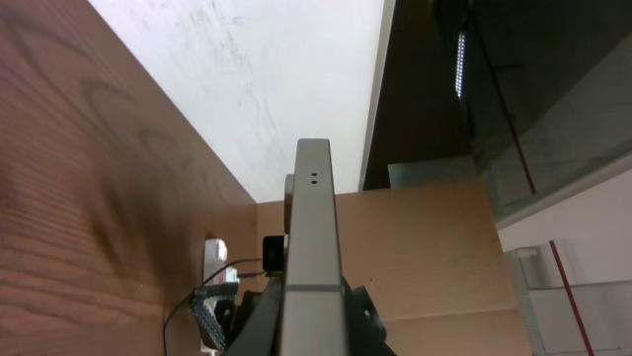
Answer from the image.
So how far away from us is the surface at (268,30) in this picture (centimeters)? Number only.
44.5
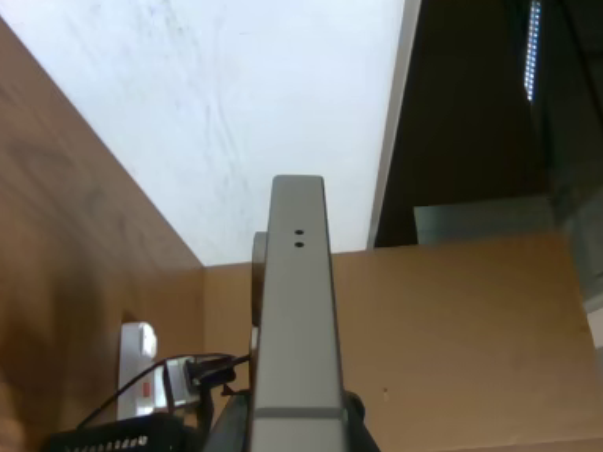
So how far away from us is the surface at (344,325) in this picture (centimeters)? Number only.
102.4
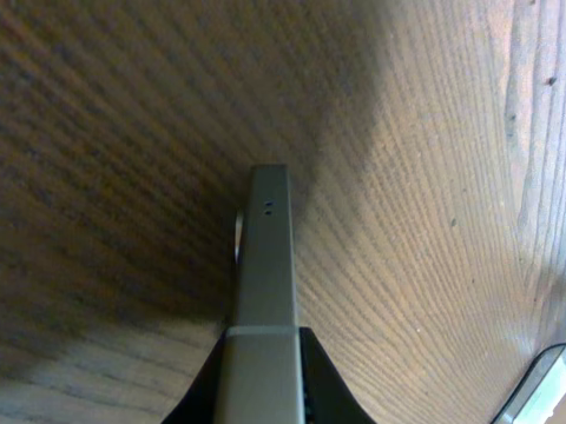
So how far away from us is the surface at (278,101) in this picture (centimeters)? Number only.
8.6
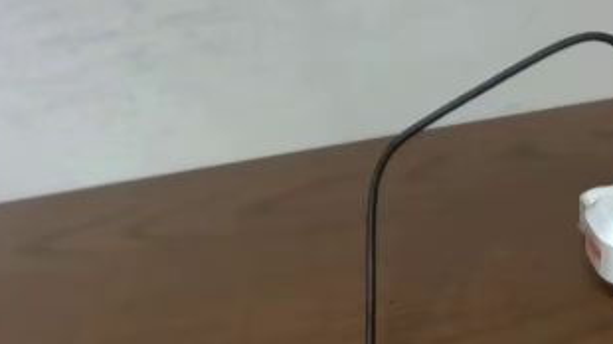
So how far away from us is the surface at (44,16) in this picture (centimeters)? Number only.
60.8
